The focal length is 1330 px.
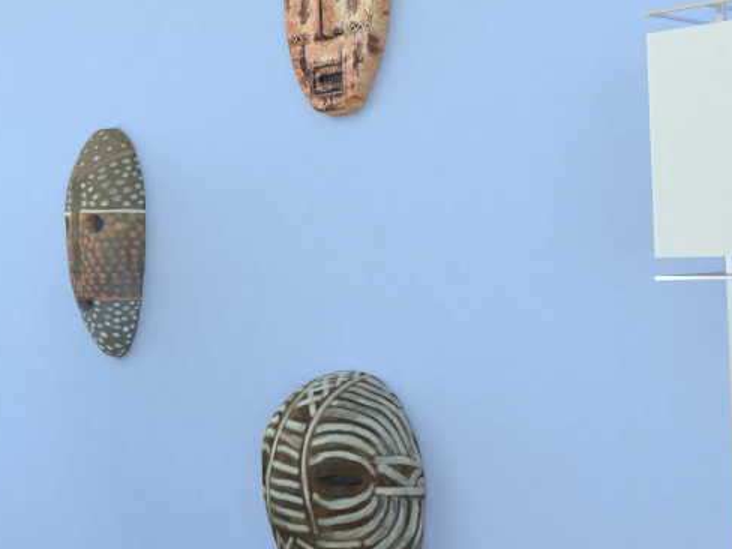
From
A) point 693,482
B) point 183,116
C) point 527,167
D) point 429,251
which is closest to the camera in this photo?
point 693,482

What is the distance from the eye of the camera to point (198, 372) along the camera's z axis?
2903mm

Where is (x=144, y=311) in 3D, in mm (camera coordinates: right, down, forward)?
(-507, 84, 3035)

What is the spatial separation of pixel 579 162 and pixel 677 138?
1.37 ft

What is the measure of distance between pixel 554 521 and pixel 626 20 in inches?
32.7

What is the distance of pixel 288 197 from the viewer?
2675mm

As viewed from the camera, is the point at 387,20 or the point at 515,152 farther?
the point at 387,20

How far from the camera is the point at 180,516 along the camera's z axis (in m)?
2.97

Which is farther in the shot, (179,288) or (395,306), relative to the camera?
(179,288)

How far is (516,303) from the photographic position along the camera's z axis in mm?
2280

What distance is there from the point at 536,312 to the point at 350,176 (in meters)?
0.50

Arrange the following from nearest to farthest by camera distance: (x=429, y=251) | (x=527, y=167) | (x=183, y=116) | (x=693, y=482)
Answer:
(x=693, y=482), (x=527, y=167), (x=429, y=251), (x=183, y=116)

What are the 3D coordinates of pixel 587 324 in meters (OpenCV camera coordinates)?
(0.36, 0.08, 2.18)

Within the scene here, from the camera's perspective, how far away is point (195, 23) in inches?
113

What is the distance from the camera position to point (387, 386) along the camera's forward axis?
8.21ft

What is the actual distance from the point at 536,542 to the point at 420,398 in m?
0.34

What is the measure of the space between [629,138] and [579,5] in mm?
239

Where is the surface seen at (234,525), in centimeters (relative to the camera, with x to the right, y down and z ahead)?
(-28, 53, 284)

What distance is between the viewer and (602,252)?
2155 millimetres

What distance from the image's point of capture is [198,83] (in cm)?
286

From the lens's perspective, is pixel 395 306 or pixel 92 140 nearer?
pixel 395 306

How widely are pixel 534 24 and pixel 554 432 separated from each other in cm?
68

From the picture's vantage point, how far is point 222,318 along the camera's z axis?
2.84 m
